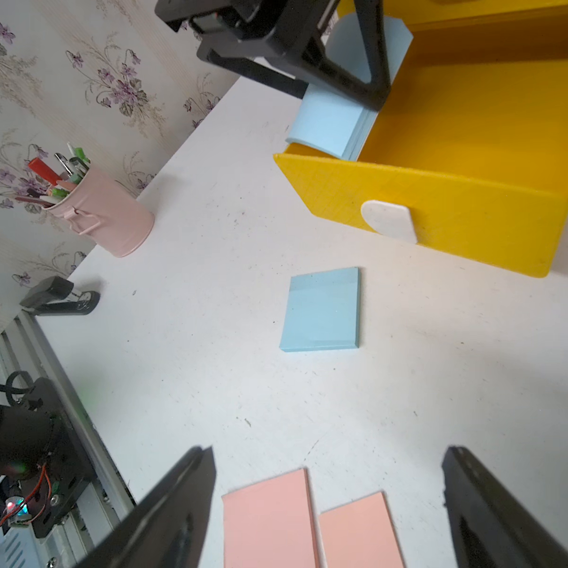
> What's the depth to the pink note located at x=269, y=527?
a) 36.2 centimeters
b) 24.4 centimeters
b
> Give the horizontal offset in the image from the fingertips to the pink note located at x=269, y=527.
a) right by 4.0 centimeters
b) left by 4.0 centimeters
b
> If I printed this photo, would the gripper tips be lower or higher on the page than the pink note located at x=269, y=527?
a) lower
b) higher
b
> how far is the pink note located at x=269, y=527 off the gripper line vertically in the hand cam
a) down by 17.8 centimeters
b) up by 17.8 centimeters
a
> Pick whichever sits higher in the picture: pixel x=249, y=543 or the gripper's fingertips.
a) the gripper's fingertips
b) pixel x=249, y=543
a
